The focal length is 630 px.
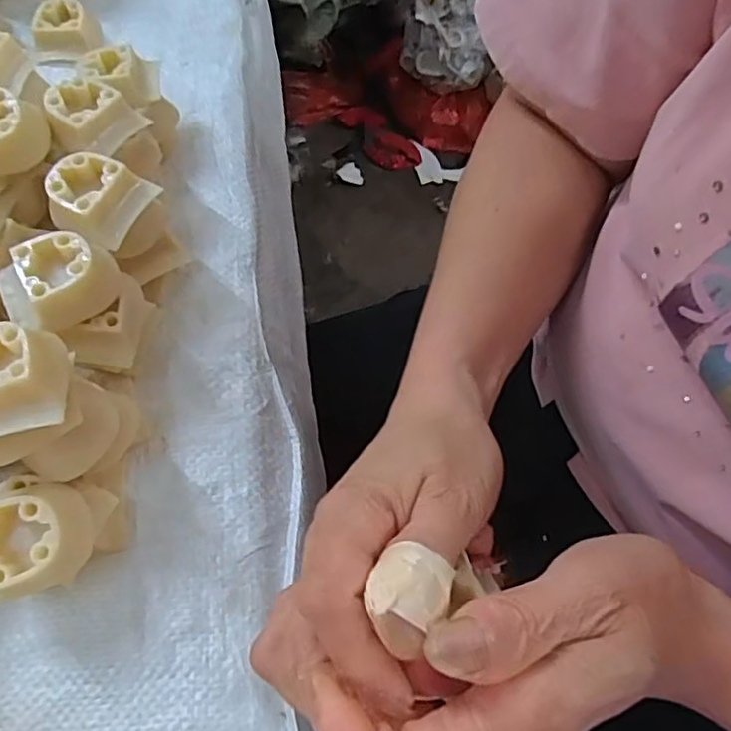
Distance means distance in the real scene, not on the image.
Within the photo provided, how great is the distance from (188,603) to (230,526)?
3.4cm

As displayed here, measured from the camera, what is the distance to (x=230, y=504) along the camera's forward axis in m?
0.277

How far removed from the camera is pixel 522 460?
376mm

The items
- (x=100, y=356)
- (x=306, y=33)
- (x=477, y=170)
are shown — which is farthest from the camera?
(x=306, y=33)

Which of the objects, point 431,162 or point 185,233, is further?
point 431,162

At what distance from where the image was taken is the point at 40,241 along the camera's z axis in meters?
0.258

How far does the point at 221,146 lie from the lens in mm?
367

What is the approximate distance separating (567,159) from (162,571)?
26.1 centimetres

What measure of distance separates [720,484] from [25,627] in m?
0.290

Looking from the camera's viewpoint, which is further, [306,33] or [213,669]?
[306,33]

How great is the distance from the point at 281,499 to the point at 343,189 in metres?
1.079

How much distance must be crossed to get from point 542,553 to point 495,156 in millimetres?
237

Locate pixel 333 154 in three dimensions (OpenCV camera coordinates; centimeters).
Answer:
(-6.7, -43.9, 130.7)

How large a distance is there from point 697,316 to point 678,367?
42 millimetres

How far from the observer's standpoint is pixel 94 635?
0.252 metres

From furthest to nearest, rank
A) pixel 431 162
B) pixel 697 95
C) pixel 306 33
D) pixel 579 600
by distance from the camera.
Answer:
pixel 431 162 → pixel 306 33 → pixel 697 95 → pixel 579 600

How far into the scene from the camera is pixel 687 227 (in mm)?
228

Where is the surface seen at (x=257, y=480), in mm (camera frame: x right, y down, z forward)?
(-49, 52, 283)

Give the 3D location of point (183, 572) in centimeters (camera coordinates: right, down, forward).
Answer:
(-7.6, 8.7, 26.3)

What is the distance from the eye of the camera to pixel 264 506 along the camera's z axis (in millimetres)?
279

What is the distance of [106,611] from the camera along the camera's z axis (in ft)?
0.842

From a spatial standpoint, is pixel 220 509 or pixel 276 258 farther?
pixel 276 258

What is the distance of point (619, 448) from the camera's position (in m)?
0.289
